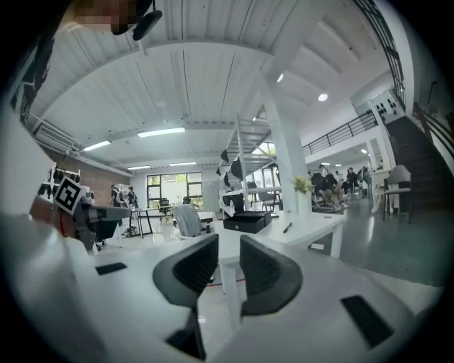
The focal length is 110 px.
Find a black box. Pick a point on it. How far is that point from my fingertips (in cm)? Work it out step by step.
Where the fingertips would meet: at (222, 232), depth ≈ 10.7 cm
Black box: at (262, 218), depth ≈ 60.8 cm
Forward = object depth − fingertip depth = 60.8 − 10.7 = 50.1 cm
Right of the fingertips ≈ 21.2 cm
Down from the fingertips ≈ 16.4 cm
Straight-line distance = √(forward² + right² + down²) = √(50.1² + 21.2² + 16.4²) = 56.8 cm
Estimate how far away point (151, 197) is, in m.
4.34
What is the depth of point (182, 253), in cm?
6.3
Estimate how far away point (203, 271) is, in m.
0.08
